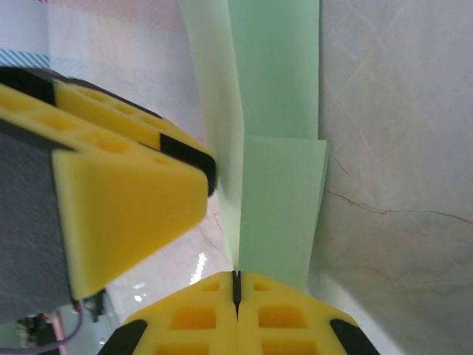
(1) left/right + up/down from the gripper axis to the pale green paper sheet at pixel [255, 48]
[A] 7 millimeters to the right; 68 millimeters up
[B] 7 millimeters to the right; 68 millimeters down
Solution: A
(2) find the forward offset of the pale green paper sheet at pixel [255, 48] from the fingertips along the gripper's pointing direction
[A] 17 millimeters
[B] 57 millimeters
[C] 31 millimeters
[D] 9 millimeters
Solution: B
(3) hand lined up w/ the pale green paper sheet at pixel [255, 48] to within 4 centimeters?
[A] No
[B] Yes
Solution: A
